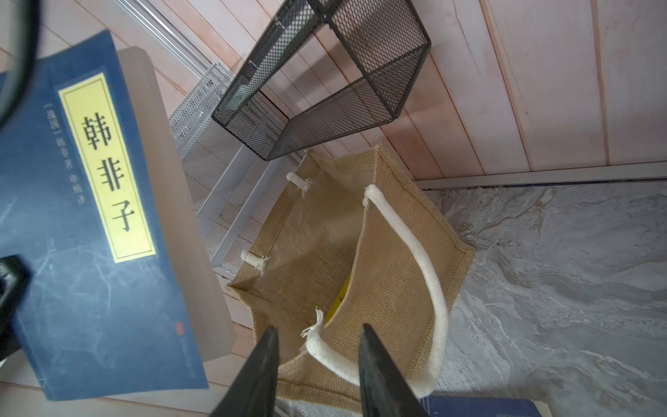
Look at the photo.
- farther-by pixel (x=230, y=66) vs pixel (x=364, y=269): 27.8 cm
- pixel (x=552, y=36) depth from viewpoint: 25.3 cm
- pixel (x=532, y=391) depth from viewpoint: 24.6 cm
